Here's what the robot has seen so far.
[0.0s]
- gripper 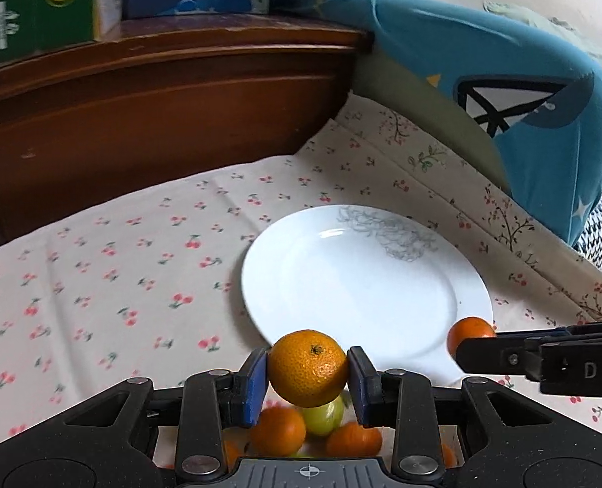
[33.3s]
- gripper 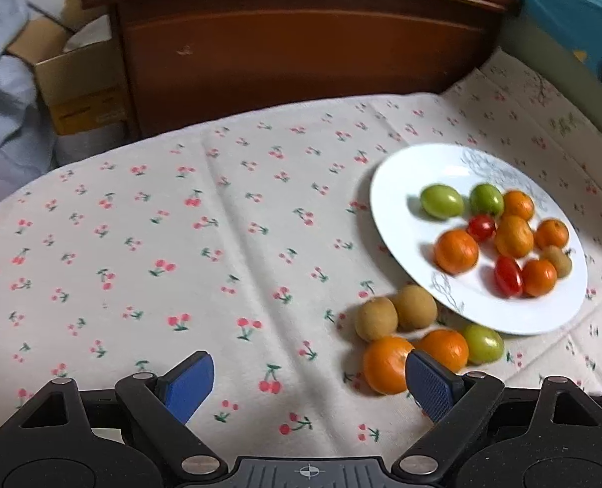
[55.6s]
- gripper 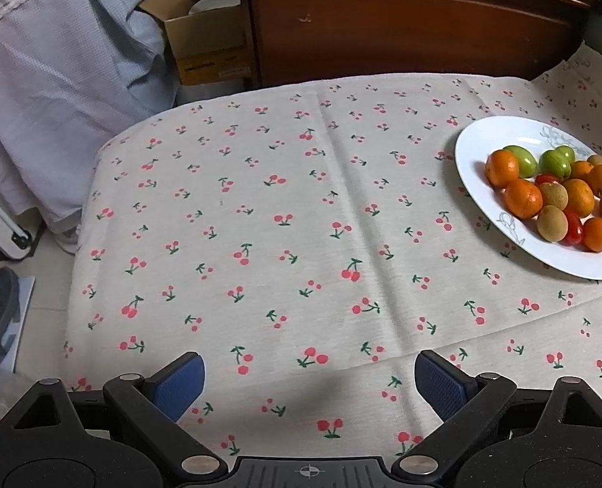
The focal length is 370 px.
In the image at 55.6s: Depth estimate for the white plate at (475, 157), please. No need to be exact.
~298 mm

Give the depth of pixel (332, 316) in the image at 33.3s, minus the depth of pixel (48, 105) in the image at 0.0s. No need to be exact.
-56 mm

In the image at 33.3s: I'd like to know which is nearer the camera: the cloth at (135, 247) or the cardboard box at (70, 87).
The cloth

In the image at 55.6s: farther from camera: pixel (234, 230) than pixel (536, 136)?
No

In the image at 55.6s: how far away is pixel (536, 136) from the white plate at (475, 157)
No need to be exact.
~102 mm

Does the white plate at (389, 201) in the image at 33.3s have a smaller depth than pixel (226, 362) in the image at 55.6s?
No

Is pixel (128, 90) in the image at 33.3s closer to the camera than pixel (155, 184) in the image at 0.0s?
Yes

